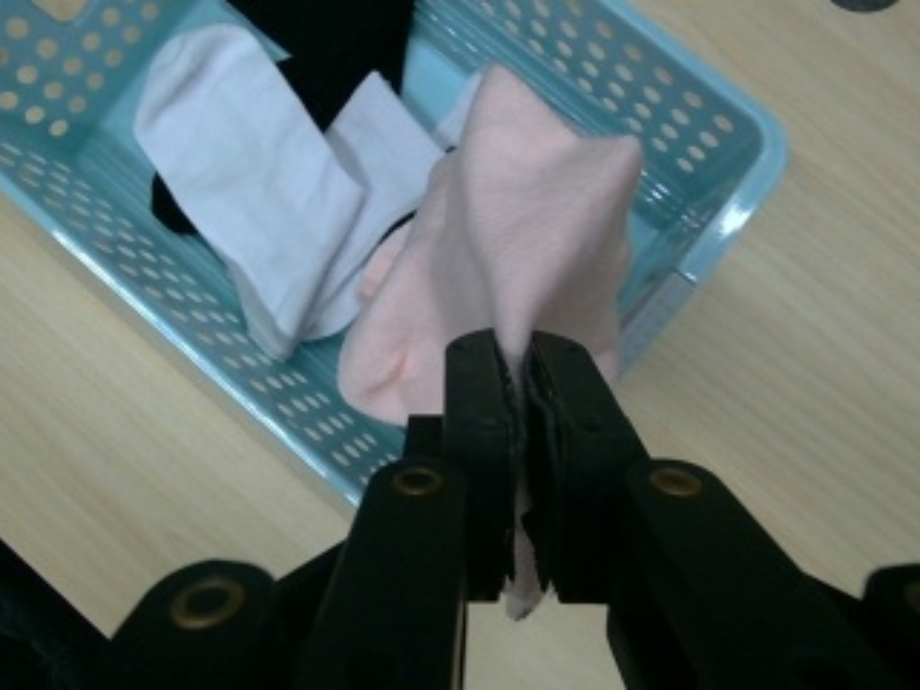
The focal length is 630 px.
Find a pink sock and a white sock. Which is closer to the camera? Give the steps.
Pink sock: at (510, 260), depth: about 11.2 cm
White sock: at (242, 173), depth: about 30.7 cm
Comparison: 11.2 < 30.7
Closer: pink sock
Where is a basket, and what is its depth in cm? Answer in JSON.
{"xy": [711, 130], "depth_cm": 24.9}
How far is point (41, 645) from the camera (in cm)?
34.4
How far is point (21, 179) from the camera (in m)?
0.258
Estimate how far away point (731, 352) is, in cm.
30.6
